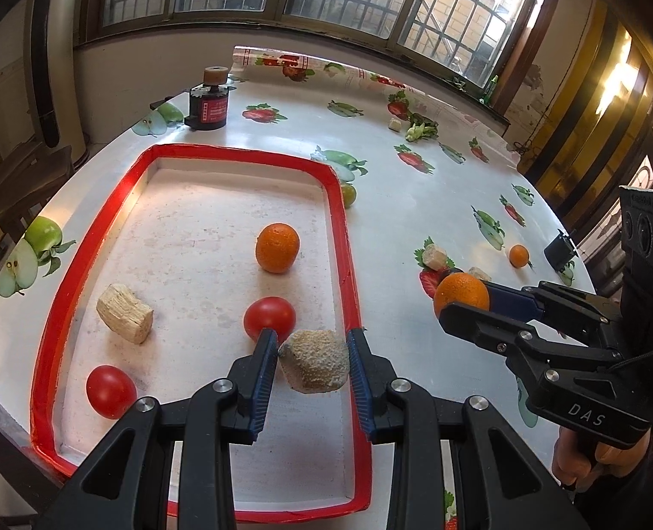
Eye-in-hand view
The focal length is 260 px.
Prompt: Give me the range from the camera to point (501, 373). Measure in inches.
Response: I'd say 8.3 inches.

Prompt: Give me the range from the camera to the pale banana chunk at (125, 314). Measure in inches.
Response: I'd say 4.8 inches.

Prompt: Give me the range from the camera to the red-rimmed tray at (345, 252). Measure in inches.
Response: I'd say 8.1 inches.

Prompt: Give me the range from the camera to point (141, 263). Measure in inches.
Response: I'd say 6.7 inches.

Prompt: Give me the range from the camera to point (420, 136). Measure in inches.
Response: I'd say 19.4 inches.

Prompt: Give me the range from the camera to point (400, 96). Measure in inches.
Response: I'd say 21.5 inches.

